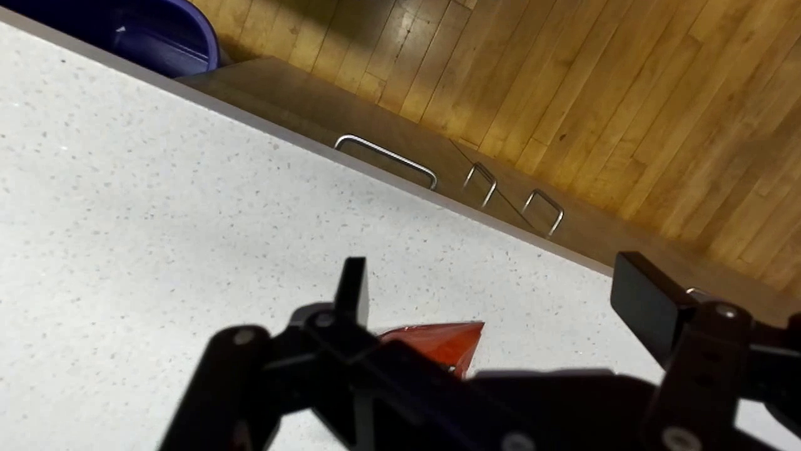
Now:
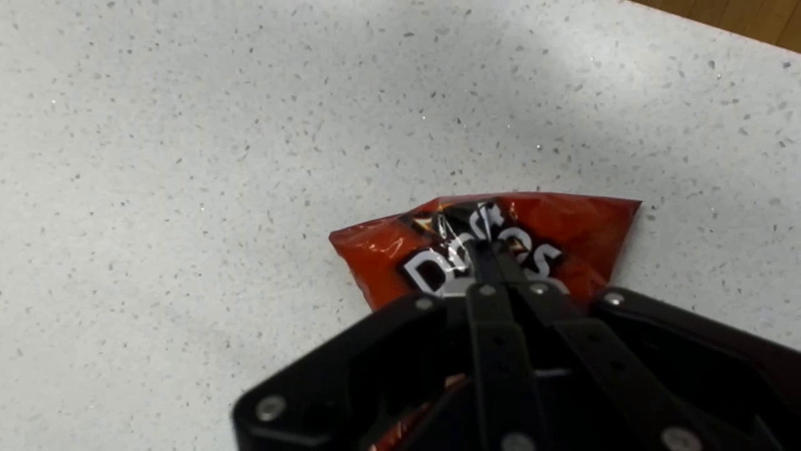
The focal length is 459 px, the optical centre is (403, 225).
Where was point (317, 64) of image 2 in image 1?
[265, 234]
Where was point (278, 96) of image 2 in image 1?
[236, 252]
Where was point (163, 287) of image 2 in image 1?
[148, 364]
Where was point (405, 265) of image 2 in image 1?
hidden
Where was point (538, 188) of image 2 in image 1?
[401, 307]
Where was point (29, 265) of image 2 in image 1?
[24, 354]
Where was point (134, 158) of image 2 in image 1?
[119, 286]
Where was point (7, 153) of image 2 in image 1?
out of view
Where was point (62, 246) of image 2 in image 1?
[55, 341]
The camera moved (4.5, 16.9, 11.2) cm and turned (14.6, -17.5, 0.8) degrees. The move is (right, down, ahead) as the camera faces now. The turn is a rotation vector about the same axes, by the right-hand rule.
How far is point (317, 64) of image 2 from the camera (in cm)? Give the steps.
Match in image 1: (265, 234)
Lens distortion: small
Corrected for the turn = (265, 234) rotated by (-14.6, 17.5, -0.8) degrees = (408, 353)
Shift in y = 353 − 64 = 289 px
Pixels from centre = 353 − 225 = 128 px
Depth = (focal length × move down − pixels from centre × move ahead) / shift = (459 × 16.9 − 128 × 11.2) / 289 = (7757.1 − 1433.6) / 289 = 6323.5 / 289 = 21.9 cm
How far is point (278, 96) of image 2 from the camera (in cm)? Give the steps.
Match in image 1: (236, 252)
Lens distortion: small
Corrected for the turn = (236, 252) rotated by (-14.6, 17.5, -0.8) degrees = (381, 371)
Shift in y = 371 − 96 = 275 px
Pixels from centre = 371 − 225 = 146 px
Depth = (focal length × move down − pixels from centre × move ahead) / shift = (459 × 16.9 − 146 × 11.2) / 275 = (7757.1 − 1635.2) / 275 = 6121.9 / 275 = 22.3 cm
